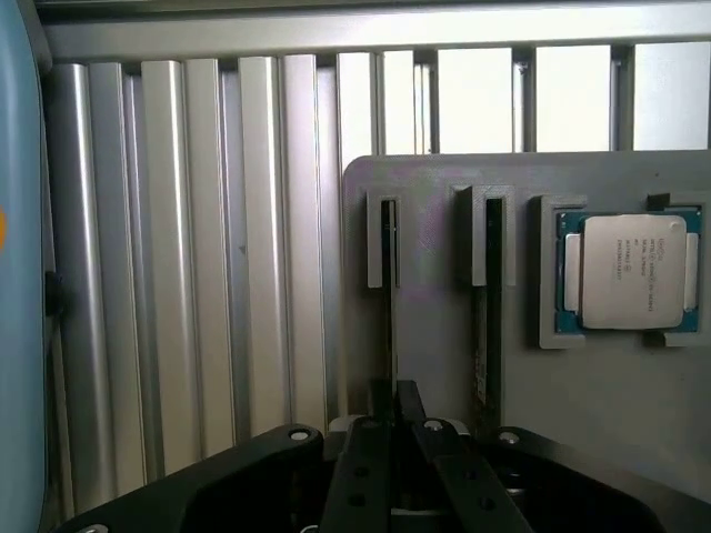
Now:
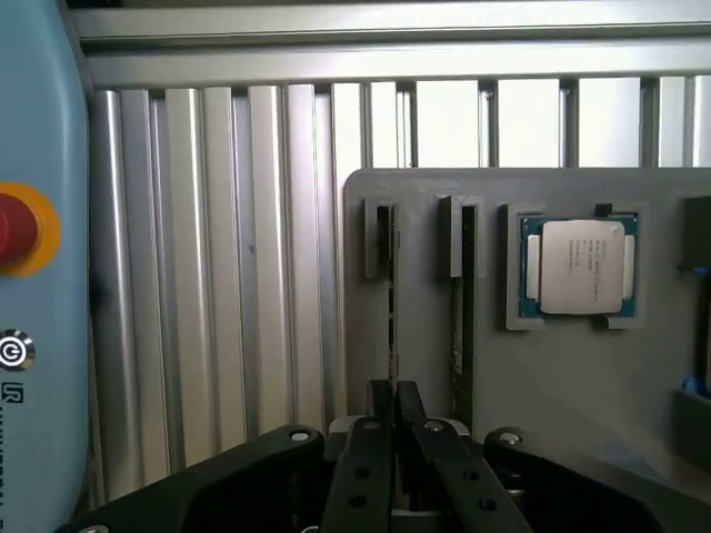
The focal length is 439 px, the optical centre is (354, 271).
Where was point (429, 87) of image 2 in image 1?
[453, 56]
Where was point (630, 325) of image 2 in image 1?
[692, 342]
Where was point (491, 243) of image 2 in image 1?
[524, 243]
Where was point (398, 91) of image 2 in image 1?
[415, 63]
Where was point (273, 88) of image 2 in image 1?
[268, 59]
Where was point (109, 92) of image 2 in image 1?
[76, 66]
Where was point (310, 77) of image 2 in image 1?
[310, 46]
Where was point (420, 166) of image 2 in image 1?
[441, 151]
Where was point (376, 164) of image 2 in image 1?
[389, 149]
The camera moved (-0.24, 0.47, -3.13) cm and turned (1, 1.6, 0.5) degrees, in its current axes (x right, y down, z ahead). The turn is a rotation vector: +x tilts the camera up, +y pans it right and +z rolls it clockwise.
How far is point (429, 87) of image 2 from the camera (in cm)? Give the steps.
Match in image 1: (453, 56)
Lens distortion: small
Corrected for the turn = (453, 56) rotated by (-1, -1.6, -0.5) degrees = (438, 66)
Disparity in y = 66 - 87 = -21 px
Pixels from centre = 66 - 271 = -205 px
Depth = (focal length * move down - pixels from centre * move ahead) / disparity = (439 * 0.47 - (-205) * (-3.13)) / (-21) = (206.33 - 641.65) / (-21) = -435.32 / (-21) = 20.7 cm
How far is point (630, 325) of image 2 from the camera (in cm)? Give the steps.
Match in image 1: (692, 342)
Lens distortion: small
Corrected for the turn = (692, 342) rotated by (-1, -1.6, -0.5) degrees = (674, 345)
Disparity in x = 674 - 630 = 44 px
Pixels from centre = 674 - 354 = 320 px
Depth = (focal length * move right - pixels from centre * move ahead) / disparity = (439 * (-0.24) - 320 * (-3.13)) / 44 = (-105.36 - (-1001.6)) / 44 = 896.24 / 44 = 20.4 cm
